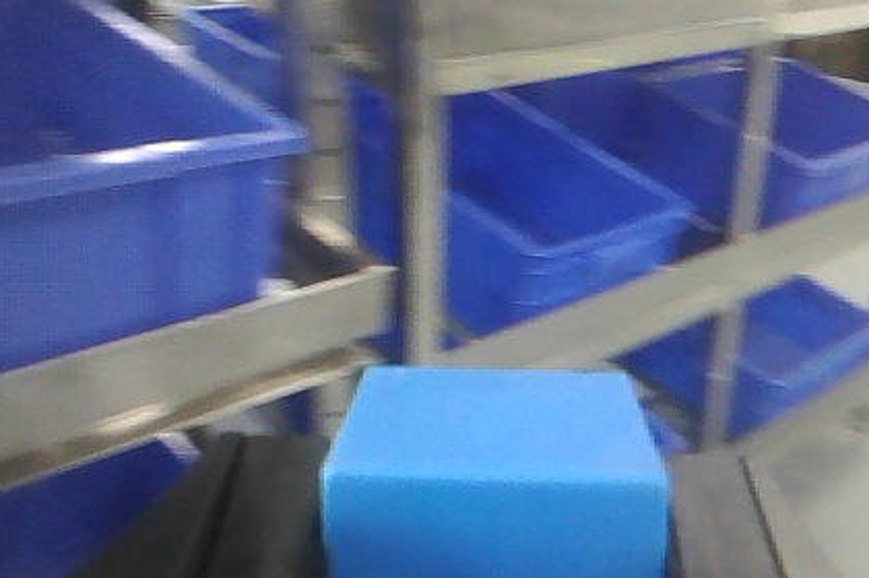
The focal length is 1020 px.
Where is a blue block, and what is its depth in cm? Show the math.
Location: (494, 554)
Endpoints: (328, 569), (663, 577)
Span in pixels = sqrt((663 - 328)^2 + (577 - 569)^2) = 335 px
Actual span ≈ 3.1 cm
Depth = focal length * actual span / span in pixels = 1020 * 3.1 / 335 = 9.4 cm
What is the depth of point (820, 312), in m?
2.096
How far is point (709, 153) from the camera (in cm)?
163.1
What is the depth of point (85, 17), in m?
1.055
